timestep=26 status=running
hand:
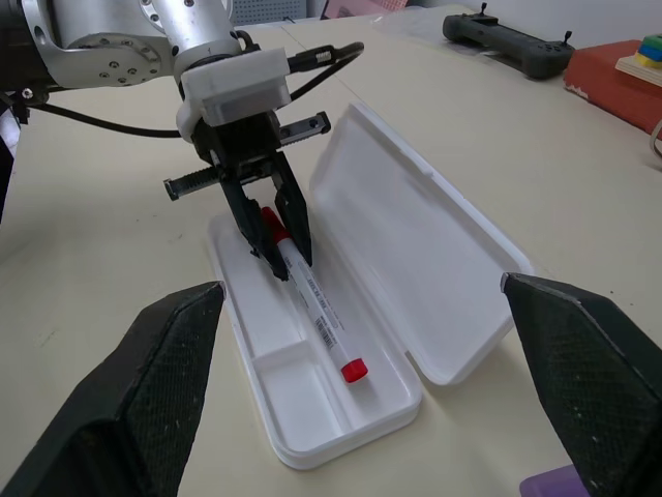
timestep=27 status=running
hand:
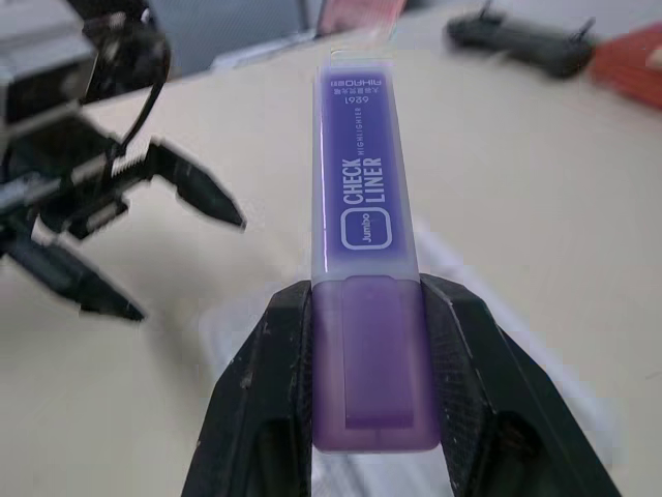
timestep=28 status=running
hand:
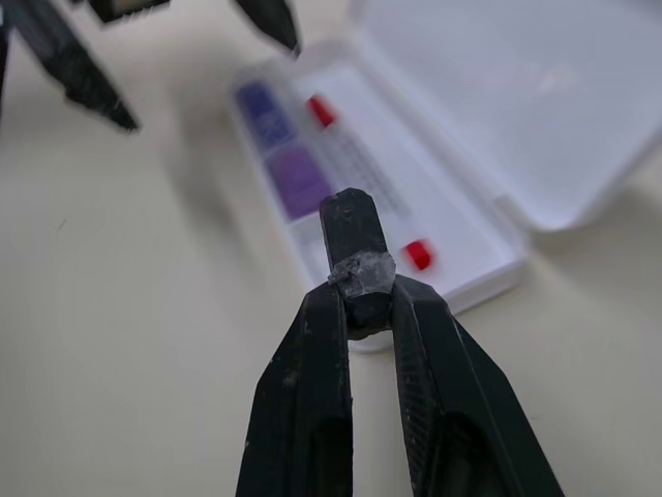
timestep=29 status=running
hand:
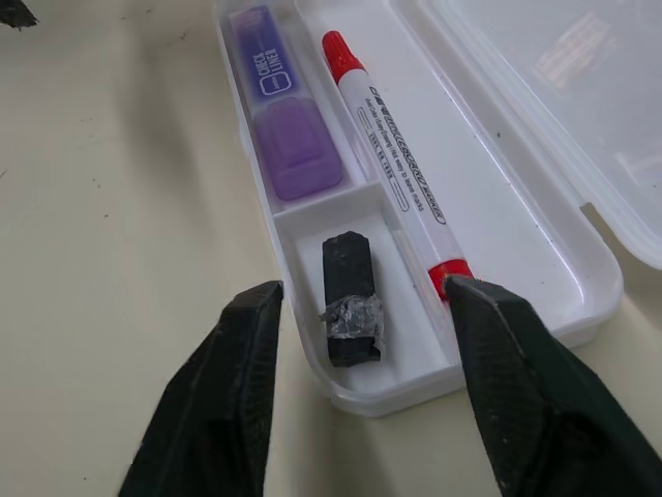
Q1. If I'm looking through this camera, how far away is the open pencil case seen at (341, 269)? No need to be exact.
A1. roughly 12 cm

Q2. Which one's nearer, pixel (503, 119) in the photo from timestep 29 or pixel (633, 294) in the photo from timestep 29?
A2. pixel (633, 294) in the photo from timestep 29

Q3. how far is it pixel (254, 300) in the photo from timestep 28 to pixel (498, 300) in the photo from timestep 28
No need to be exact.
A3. roughly 10 cm

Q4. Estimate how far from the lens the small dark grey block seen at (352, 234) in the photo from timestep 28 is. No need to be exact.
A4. roughly 11 cm

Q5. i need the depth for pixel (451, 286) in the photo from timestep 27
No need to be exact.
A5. roughly 9 cm

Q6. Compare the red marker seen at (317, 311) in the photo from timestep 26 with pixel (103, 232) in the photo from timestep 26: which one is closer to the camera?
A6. the red marker seen at (317, 311) in the photo from timestep 26

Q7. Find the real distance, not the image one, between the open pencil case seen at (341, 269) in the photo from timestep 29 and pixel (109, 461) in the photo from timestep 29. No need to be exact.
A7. roughly 9 cm

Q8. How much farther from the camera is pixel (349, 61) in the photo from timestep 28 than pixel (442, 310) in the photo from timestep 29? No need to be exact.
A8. 13 cm

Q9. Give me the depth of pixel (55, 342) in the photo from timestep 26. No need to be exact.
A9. roughly 26 cm

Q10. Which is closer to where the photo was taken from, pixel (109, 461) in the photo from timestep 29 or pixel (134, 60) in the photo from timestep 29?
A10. pixel (109, 461) in the photo from timestep 29

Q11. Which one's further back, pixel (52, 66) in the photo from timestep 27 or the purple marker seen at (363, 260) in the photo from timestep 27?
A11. pixel (52, 66) in the photo from timestep 27

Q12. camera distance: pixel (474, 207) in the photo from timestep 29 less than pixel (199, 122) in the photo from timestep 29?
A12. yes

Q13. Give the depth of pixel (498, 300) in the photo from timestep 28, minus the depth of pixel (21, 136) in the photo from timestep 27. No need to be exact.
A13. -3 cm

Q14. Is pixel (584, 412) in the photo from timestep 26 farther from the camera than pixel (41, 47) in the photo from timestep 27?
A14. no

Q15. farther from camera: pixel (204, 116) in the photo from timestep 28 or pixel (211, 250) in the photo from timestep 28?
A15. pixel (204, 116) in the photo from timestep 28

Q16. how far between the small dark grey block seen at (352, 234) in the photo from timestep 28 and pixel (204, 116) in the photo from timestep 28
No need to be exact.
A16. roughly 18 cm

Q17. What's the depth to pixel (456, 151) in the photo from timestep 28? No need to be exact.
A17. roughly 20 cm

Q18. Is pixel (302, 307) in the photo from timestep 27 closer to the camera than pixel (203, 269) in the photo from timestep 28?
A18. yes

